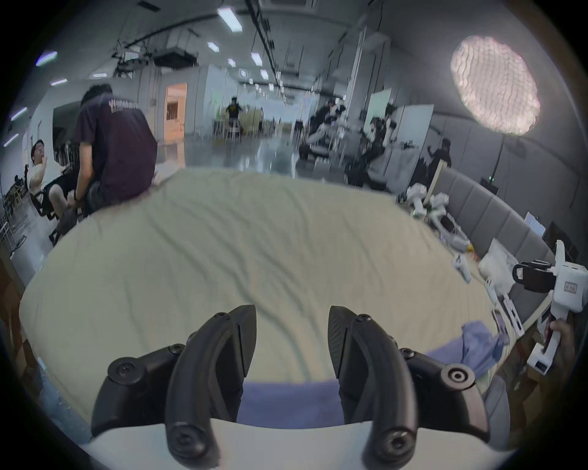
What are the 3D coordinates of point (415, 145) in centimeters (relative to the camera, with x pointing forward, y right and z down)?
(206.5, 190.3, -142.3)

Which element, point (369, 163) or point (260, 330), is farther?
point (369, 163)

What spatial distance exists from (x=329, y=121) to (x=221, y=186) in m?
3.676

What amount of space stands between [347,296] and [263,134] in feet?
22.970

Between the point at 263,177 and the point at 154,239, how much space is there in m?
0.635

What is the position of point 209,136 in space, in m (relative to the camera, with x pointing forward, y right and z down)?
(5.175, -3.109, -3.599)

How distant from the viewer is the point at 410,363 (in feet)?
0.162

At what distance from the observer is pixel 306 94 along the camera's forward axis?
201.62 inches

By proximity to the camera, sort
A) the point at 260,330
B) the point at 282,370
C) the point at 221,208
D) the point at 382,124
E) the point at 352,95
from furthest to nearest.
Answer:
the point at 352,95 → the point at 382,124 → the point at 221,208 → the point at 260,330 → the point at 282,370

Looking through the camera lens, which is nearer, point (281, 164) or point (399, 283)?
point (399, 283)

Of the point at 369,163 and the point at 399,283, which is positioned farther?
the point at 369,163

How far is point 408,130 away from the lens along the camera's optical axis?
2310 mm

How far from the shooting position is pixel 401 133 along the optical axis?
2.534 meters

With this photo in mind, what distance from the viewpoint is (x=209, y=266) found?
1.125 ft

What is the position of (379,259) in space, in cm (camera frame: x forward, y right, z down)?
(47.0, 25.0, 7.1)

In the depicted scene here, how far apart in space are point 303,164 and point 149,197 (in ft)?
11.005

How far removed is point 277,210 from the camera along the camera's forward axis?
58.9 cm

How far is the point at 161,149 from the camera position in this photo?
368.0 centimetres

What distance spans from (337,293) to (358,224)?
13.78 inches

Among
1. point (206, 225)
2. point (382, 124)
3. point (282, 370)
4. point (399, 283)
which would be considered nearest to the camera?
point (282, 370)

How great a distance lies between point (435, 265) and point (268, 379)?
64.5 centimetres

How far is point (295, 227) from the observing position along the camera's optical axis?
0.524m

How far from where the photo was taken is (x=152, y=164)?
599 millimetres
